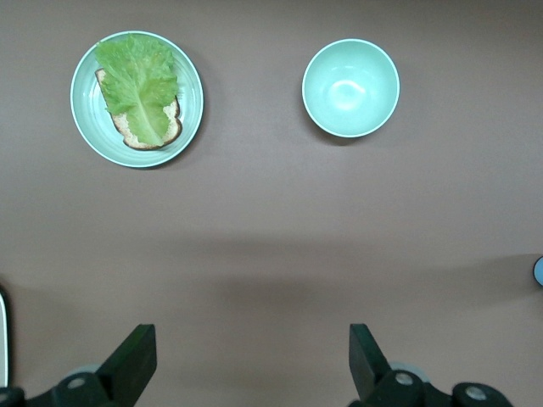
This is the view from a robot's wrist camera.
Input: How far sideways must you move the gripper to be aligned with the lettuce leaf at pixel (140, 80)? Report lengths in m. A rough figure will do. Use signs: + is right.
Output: -0.18
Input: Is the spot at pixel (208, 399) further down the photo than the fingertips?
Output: yep
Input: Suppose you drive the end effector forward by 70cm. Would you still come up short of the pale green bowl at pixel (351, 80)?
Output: nope
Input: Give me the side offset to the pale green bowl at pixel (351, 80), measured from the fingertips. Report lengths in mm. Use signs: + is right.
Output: +126
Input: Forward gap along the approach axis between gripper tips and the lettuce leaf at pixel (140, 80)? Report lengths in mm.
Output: 328
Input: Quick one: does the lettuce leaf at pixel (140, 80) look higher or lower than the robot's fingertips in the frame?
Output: higher
